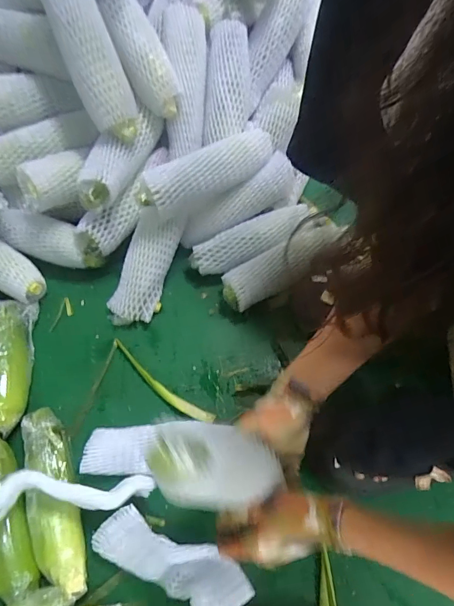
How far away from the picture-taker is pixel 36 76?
0.624m

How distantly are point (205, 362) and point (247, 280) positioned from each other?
14.7 centimetres

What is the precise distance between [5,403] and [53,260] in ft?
0.814

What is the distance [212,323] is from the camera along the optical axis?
611 mm

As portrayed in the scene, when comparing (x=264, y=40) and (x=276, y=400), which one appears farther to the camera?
(x=264, y=40)

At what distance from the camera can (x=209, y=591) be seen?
1.274 ft

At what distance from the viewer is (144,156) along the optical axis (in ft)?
2.138

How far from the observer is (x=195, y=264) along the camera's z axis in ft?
2.058

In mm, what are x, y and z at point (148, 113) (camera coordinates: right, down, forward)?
(-118, -279, 625)

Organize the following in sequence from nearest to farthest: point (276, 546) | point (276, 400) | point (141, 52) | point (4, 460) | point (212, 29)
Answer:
point (276, 546) → point (276, 400) → point (4, 460) → point (141, 52) → point (212, 29)

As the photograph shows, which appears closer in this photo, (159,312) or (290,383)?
(290,383)

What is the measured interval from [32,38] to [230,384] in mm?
567

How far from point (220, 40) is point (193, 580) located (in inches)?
31.87

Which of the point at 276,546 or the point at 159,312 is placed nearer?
the point at 276,546

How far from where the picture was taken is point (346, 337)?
1.310ft

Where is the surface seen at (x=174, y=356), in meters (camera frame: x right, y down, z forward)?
(-0.083, 0.092, 0.583)

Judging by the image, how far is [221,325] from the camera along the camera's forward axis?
1.992 ft

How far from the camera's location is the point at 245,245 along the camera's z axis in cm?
62.5

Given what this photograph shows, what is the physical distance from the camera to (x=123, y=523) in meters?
0.411

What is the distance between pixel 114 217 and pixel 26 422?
1.101 feet

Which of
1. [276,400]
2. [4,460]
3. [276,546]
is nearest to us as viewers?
[276,546]

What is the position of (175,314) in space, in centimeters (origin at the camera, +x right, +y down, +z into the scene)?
(-8.4, 2.6, 61.6)

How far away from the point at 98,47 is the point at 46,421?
49.6 cm
